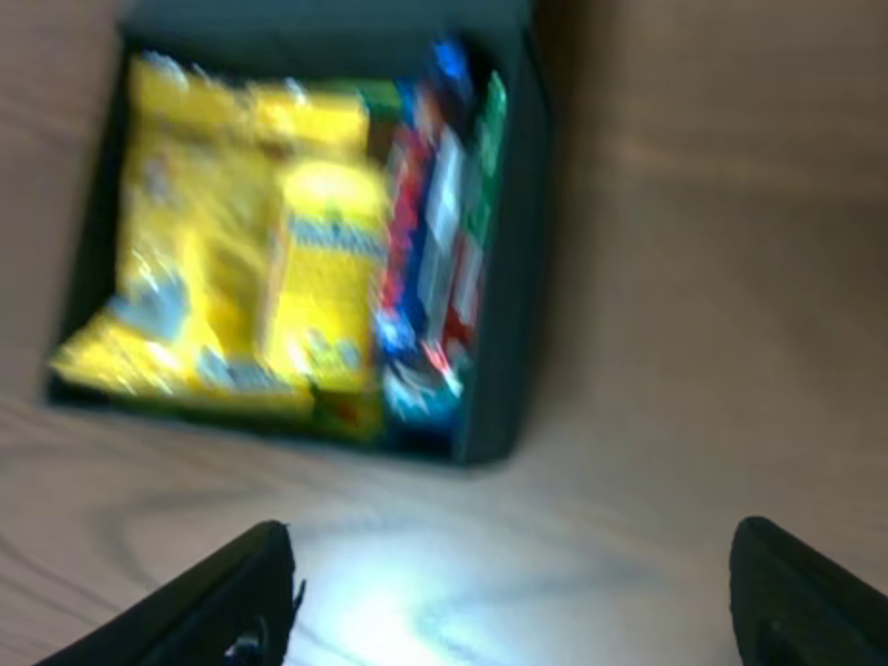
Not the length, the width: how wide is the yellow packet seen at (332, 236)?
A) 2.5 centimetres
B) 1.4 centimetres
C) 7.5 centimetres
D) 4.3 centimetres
D
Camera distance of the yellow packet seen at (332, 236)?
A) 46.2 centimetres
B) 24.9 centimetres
B
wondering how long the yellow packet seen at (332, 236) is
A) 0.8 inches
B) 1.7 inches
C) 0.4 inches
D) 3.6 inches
D
